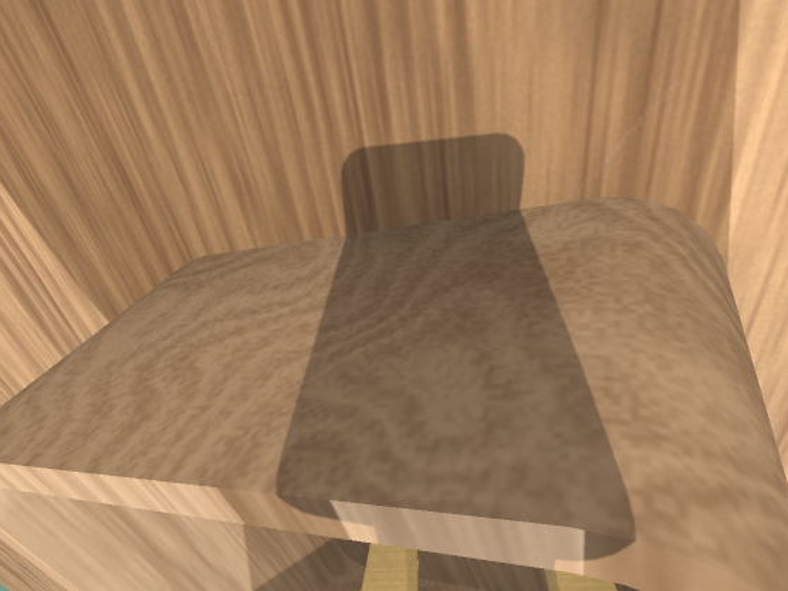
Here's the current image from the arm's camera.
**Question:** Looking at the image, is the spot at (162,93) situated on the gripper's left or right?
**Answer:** Left

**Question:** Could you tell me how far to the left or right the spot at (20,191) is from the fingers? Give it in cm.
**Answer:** 10.6 centimetres left

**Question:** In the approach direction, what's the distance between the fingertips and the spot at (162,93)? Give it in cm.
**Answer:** 2.9 centimetres

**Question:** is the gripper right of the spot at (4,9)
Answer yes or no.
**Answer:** Yes

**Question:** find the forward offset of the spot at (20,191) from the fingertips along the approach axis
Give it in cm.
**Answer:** 4.5 centimetres

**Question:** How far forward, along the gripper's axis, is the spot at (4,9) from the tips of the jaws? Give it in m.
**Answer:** 0.038 metres

